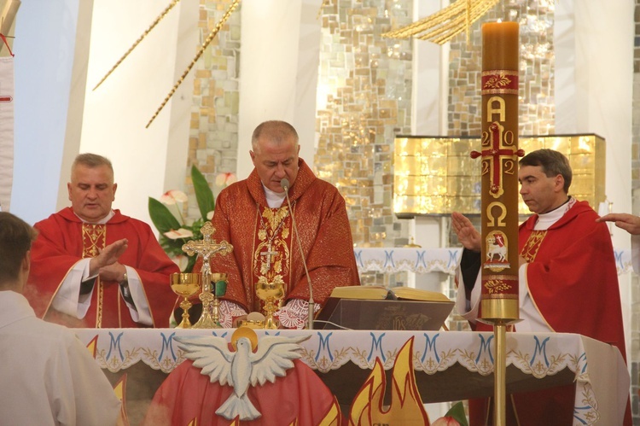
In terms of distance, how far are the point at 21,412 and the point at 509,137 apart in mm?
2204

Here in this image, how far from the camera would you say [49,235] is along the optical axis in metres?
10.6

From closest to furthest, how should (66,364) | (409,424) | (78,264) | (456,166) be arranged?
(66,364), (409,424), (78,264), (456,166)

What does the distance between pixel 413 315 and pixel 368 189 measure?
1126cm

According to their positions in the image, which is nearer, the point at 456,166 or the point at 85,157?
the point at 85,157

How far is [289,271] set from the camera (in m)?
10.3

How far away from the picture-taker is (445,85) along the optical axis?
1934 cm

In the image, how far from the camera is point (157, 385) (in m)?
8.52

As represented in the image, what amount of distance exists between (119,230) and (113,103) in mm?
6539

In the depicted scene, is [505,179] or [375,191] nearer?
[505,179]

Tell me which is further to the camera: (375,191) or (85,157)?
(375,191)

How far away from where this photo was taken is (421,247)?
17.2 m

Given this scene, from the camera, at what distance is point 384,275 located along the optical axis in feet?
62.0

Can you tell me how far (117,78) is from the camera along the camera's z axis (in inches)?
688

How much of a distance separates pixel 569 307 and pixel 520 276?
0.85 feet

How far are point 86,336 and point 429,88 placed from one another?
11.6m

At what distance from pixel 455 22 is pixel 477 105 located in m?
2.11

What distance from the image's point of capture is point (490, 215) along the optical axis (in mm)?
6945

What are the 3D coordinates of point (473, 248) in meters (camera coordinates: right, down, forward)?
(0.68, 0.16, 8.98)

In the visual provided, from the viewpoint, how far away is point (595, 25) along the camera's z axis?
18328 mm

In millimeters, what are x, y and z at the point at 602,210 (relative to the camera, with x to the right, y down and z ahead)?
(2274, -21, 16406)

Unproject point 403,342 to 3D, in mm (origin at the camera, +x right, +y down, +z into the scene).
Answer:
(299, 467, 7320)

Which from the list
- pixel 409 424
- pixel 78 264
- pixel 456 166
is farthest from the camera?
pixel 456 166
